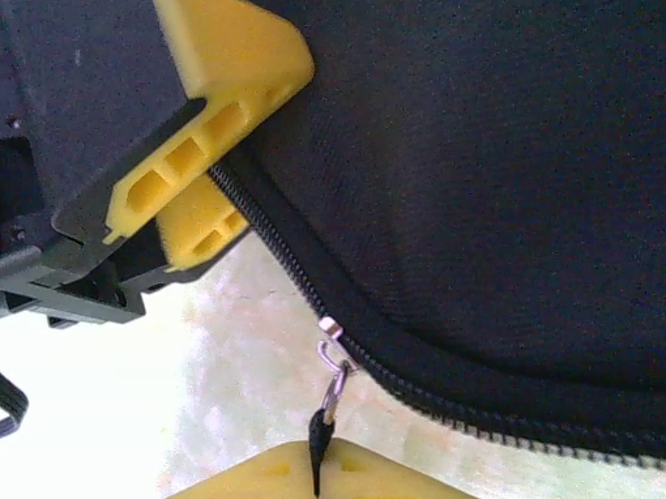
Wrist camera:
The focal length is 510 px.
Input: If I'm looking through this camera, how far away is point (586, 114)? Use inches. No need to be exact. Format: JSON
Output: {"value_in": 4}
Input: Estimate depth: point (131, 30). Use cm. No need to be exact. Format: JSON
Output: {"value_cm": 10}
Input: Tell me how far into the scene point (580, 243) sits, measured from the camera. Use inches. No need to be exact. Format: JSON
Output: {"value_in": 4}
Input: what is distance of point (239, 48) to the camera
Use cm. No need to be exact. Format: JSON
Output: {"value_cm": 11}
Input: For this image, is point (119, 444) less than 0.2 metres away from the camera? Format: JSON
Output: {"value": false}
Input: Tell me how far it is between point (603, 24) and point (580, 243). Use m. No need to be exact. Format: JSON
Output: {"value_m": 0.04}
